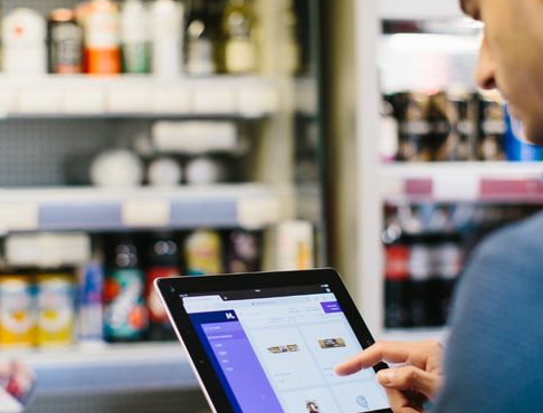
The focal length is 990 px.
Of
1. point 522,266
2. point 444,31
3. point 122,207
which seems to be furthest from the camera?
point 444,31

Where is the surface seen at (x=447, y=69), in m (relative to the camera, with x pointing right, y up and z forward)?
(0.64, 0.50, 3.63)

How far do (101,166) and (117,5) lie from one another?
1.59ft

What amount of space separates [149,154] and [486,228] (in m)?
1.17

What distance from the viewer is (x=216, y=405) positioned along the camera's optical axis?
1108mm

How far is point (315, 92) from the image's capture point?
8.49 feet

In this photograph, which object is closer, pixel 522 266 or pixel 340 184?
pixel 522 266

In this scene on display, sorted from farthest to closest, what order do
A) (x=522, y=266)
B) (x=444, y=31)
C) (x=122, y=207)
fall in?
(x=444, y=31) → (x=122, y=207) → (x=522, y=266)

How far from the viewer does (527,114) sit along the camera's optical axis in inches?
35.7

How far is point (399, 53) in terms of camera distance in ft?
11.9

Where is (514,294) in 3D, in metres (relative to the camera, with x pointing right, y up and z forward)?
(0.17, -0.06, 0.72)

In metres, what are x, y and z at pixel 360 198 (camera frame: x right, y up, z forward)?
(0.23, 0.02, 2.63)

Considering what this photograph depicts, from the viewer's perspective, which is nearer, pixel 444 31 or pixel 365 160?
pixel 365 160

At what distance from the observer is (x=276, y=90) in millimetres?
2667

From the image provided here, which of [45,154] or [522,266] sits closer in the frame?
[522,266]

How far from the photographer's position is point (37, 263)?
2.62 metres

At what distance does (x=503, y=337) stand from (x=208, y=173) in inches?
83.8

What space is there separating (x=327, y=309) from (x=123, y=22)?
160cm

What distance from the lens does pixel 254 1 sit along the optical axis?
9.54 ft

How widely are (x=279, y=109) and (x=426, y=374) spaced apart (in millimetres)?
1614

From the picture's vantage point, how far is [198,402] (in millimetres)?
3106

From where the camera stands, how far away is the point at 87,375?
247 centimetres

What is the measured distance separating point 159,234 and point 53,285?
336 mm
